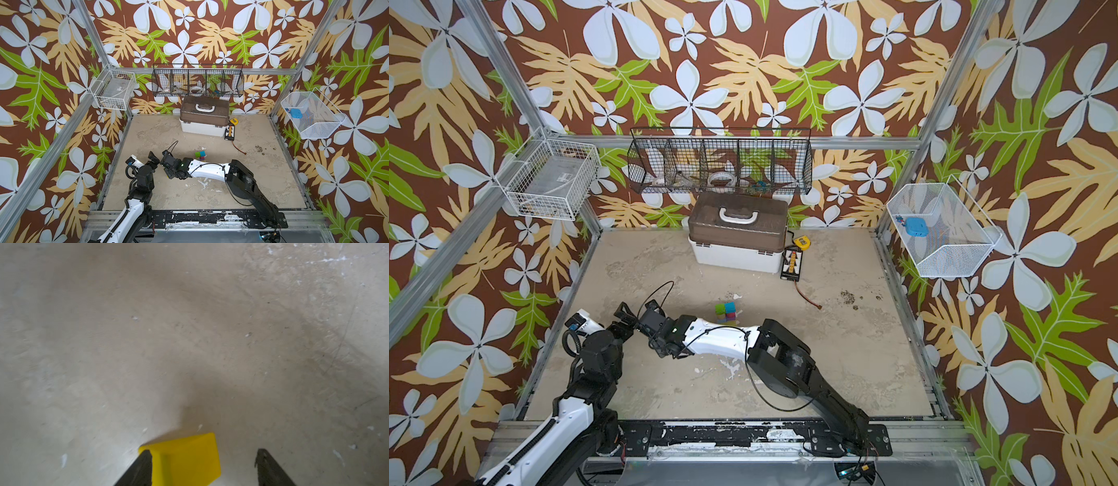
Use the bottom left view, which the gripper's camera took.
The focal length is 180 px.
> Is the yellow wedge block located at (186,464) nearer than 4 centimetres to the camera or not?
no
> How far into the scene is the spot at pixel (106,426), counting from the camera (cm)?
It's roughly 13.9 centimetres from the lens.
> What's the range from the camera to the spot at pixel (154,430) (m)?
Looks like 0.137 metres.
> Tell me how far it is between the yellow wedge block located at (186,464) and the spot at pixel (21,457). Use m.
It's about 0.128 metres.
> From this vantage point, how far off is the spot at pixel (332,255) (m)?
I'd say 0.144 metres.
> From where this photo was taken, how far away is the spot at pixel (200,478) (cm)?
Looks like 11.5 centimetres.
